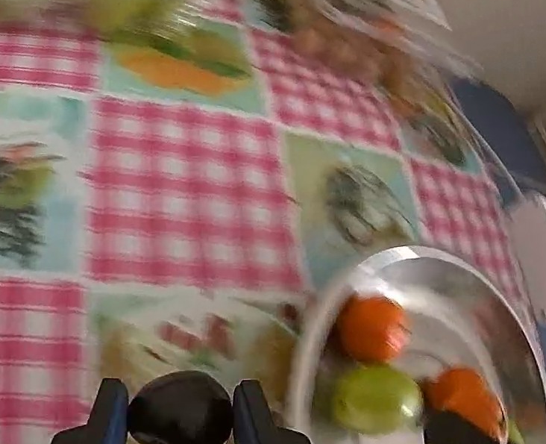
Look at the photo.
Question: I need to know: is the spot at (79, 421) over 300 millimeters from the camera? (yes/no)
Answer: No

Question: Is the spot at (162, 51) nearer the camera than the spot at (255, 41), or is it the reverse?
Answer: The spot at (162, 51)

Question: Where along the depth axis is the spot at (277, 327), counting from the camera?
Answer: 240 millimeters

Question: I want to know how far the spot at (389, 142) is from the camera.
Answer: 368 millimeters

